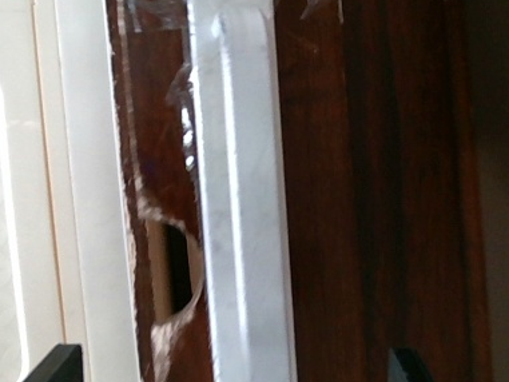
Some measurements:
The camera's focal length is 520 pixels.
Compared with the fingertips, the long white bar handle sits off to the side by 0.3 cm to the right.
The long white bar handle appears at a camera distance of 16.1 cm.
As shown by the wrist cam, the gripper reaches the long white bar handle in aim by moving up.
